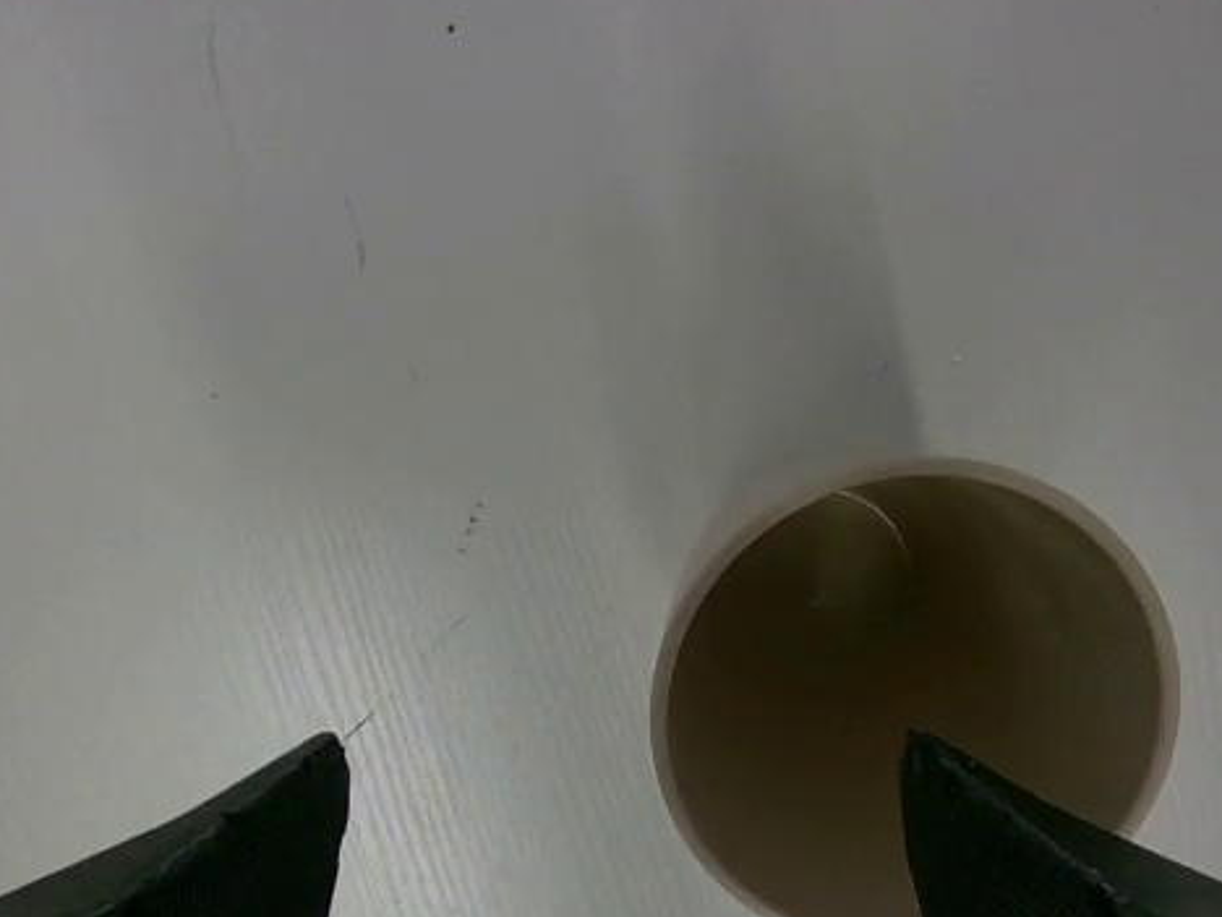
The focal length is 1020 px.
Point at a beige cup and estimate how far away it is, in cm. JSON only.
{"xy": [941, 596], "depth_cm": 23.4}
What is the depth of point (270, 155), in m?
0.233
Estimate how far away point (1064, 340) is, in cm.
23.8
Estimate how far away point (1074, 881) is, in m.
0.091
